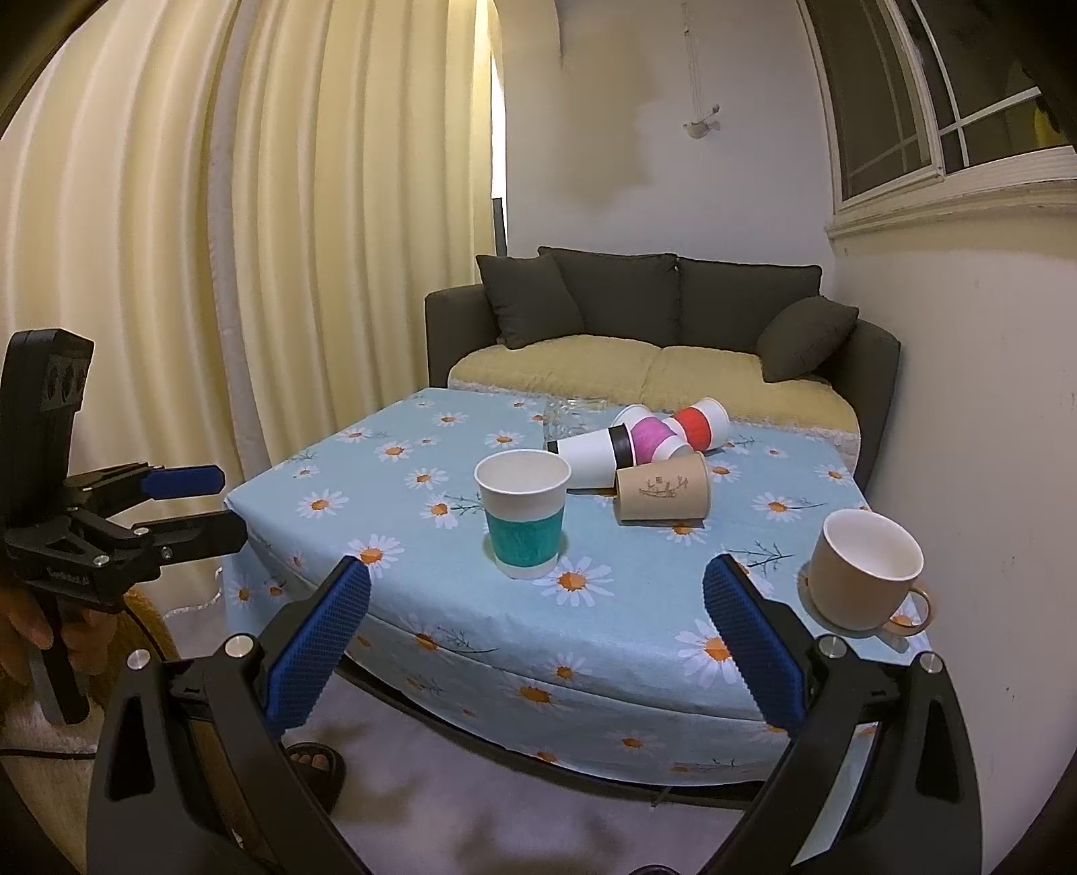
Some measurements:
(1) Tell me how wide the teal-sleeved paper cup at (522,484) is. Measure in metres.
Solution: 0.058
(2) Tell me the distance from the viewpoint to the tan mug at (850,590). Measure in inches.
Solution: 8.8
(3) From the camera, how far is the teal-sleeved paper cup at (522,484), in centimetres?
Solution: 31.8
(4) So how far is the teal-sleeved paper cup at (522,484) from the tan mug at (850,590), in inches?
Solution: 10.6
